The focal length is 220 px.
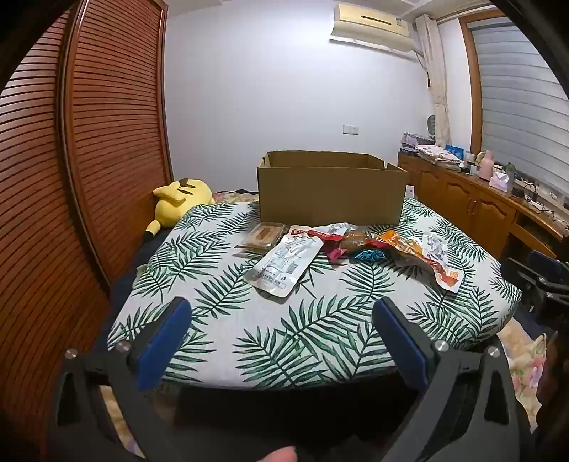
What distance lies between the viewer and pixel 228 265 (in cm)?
33.5

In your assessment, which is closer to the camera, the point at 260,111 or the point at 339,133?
the point at 260,111

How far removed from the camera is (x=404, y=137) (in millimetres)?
1954

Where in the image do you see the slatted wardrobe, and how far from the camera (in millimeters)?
(106, 142), 561 millimeters

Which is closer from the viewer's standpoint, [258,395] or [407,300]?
[258,395]

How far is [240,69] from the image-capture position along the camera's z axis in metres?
1.61

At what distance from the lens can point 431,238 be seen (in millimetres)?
357

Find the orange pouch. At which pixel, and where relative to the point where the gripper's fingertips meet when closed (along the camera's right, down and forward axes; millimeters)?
[402,245], offset (194, -19, 186)

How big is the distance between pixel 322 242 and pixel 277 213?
12.5cm

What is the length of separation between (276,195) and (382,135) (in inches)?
85.94

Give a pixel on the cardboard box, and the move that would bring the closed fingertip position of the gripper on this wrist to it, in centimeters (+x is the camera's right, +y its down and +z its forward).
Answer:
(331,188), offset (9.4, -12.6, 27.9)

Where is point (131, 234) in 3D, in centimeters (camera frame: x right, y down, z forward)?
(-64.0, -0.7, 76.7)

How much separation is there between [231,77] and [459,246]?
218.7 cm

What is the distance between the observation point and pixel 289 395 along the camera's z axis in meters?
0.18

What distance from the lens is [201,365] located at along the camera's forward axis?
0.18 m

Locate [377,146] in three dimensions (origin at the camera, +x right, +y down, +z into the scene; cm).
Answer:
(103.4, -97.0, 208.2)

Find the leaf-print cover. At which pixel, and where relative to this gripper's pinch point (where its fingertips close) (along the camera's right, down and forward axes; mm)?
(220, 320), offset (-73, 65, 107)

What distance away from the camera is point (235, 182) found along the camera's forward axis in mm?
2205

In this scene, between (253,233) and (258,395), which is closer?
(258,395)

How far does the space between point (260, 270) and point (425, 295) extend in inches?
9.50

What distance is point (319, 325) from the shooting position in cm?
23.0
